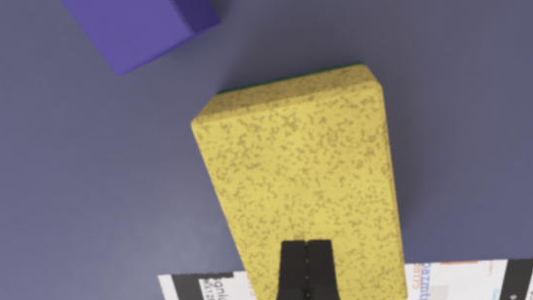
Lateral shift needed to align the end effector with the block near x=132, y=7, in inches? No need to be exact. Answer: 2 to the left
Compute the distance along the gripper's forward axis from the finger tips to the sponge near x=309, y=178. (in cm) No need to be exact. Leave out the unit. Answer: 2
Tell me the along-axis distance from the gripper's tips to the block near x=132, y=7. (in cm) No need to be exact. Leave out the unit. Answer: 2
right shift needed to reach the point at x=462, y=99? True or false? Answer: true
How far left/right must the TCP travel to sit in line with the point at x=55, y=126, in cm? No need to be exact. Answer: 12 to the left
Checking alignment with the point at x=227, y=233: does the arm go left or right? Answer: left
